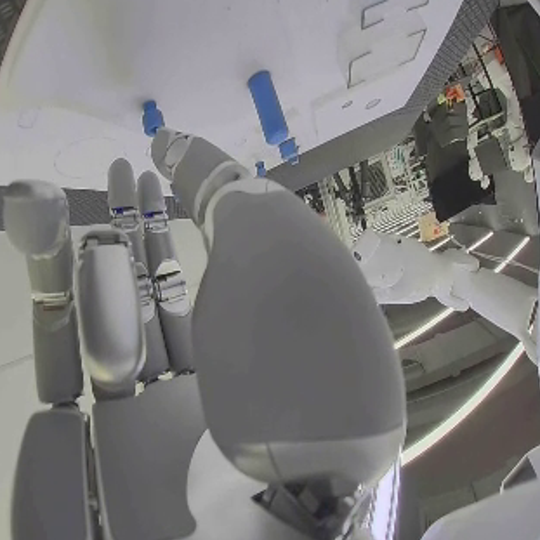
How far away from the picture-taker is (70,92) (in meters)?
0.083

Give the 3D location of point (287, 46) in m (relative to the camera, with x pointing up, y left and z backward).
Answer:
(0.121, -0.019, -0.132)

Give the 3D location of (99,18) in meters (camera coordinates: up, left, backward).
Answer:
(0.090, 0.070, -0.059)

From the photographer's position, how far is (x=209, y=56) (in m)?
0.115

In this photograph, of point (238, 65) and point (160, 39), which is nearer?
point (160, 39)

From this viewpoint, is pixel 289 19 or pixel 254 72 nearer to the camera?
pixel 289 19

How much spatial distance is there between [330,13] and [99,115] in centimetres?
16.5

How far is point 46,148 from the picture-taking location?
10.6 cm

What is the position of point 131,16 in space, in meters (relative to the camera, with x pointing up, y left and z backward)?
(0.093, 0.058, -0.067)

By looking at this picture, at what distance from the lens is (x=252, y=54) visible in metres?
0.128

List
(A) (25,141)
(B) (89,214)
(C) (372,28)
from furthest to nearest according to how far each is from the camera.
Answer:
1. (B) (89,214)
2. (C) (372,28)
3. (A) (25,141)

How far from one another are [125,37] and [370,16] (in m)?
0.153

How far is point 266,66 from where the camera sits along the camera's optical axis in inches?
5.73

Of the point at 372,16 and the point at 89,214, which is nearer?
the point at 372,16

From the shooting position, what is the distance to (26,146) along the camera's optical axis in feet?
0.300

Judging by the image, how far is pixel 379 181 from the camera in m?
2.318

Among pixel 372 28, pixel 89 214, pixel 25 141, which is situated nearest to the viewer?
pixel 25 141

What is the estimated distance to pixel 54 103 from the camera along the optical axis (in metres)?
0.081

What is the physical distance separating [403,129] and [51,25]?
2.125 feet

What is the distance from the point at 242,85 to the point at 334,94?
0.373 feet

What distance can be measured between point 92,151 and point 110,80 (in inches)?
3.00

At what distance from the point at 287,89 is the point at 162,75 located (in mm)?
113

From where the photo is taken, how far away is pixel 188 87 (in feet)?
0.437
